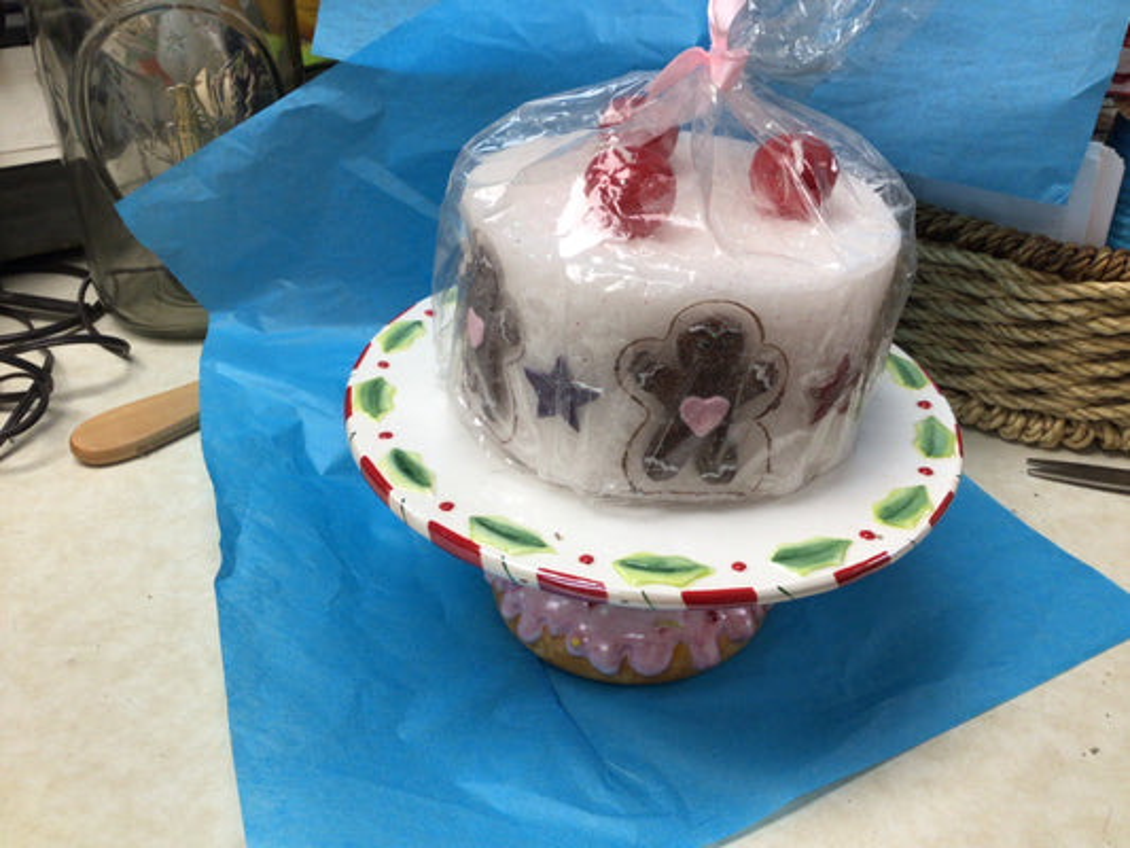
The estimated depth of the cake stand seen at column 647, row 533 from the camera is 64.0cm.
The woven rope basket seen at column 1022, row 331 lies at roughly 82.3cm from the camera.
